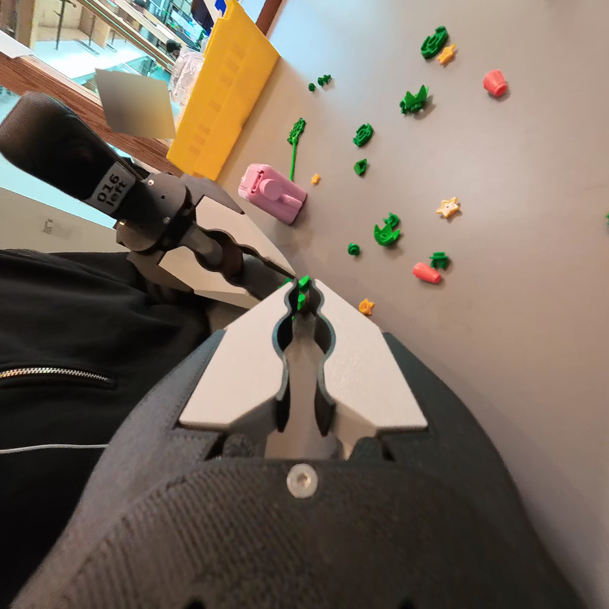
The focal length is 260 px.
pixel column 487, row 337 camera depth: 4 in
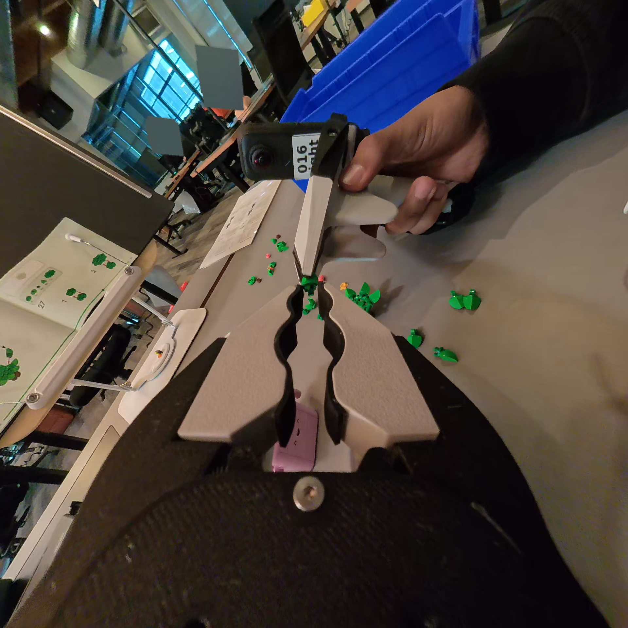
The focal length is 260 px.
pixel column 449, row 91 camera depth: 7 in
